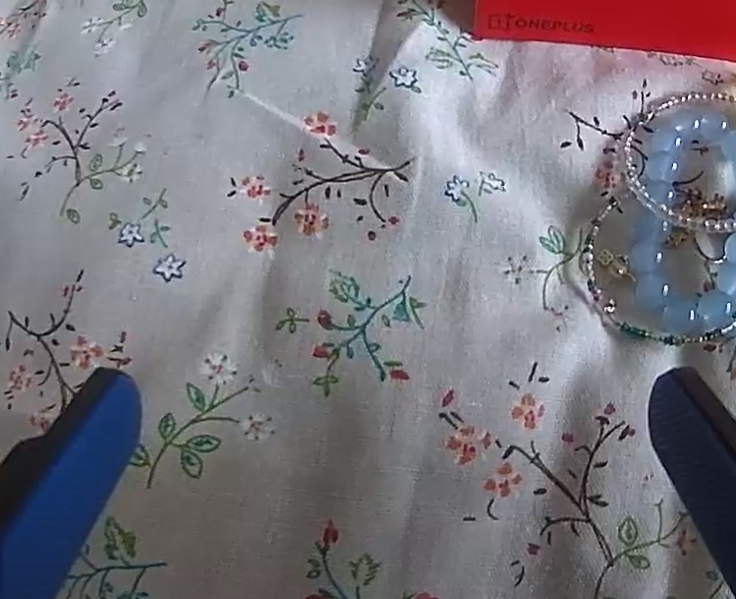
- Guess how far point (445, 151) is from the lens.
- 193 mm or so.
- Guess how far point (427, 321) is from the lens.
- 175 mm or so.
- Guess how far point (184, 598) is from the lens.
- 151 mm or so.
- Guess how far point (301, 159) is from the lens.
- 197 mm or so.
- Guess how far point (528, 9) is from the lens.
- 197 mm or so.
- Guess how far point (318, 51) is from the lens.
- 211 mm or so.
